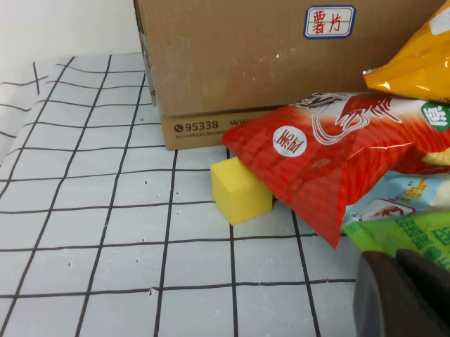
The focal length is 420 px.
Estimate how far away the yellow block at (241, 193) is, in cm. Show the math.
Real size: about 4.7 cm
Edge pixels: (228, 159), (251, 218)
Size in pixels = sqrt((251 - 228)^2 + (218 - 159)^2) = 63 px
Depth = focal length * real size / size in pixels = 420 * 4.7 / 63 = 31.3 cm
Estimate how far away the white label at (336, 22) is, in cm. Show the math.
Real size: about 3.7 cm
Edge pixels: (305, 22), (354, 22)
Size in pixels = 354 - 305 = 49 px
Depth = focal length * real size / size in pixels = 420 * 3.7 / 49 = 31.7 cm
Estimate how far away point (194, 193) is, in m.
0.337
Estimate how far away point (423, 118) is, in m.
0.247
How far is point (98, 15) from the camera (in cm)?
52.3
